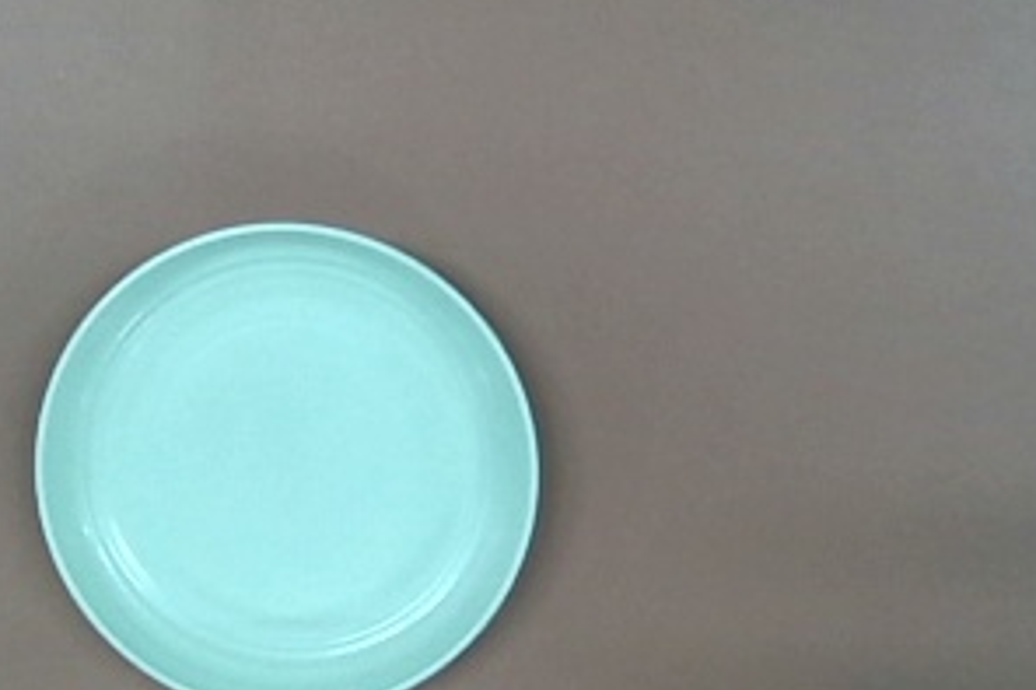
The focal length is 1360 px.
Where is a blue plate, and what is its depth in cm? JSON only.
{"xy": [281, 429], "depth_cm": 55.2}
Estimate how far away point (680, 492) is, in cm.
55.3
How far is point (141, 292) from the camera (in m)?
0.53
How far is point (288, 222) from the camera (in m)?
0.55
